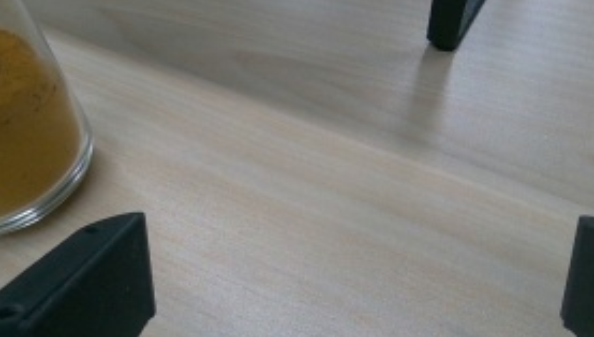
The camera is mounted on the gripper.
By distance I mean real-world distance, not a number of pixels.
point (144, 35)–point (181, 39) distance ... 0.8 in
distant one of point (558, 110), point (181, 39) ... point (181, 39)
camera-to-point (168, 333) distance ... 5.0 in
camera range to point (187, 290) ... 5.3 in
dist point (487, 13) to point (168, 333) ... 7.9 in
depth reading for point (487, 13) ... 8.9 in
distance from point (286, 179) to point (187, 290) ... 2.0 in
